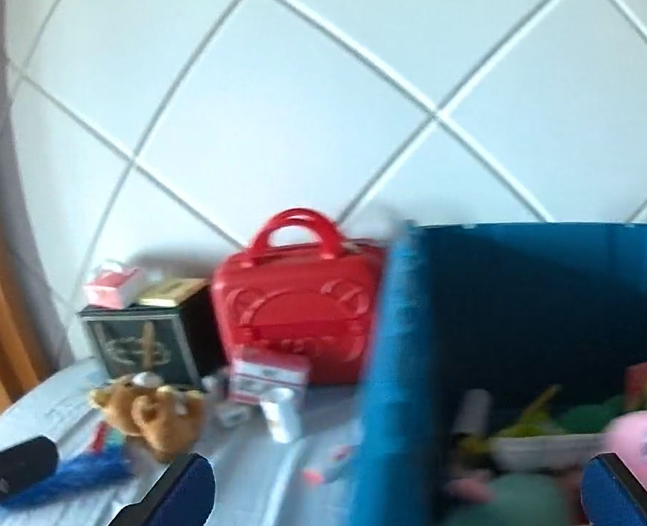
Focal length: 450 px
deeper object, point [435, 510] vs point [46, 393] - point [46, 393]
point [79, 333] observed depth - 39.8 inches
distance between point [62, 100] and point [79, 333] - 22.1 inches
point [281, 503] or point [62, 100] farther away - point [62, 100]
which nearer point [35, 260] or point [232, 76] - point [232, 76]
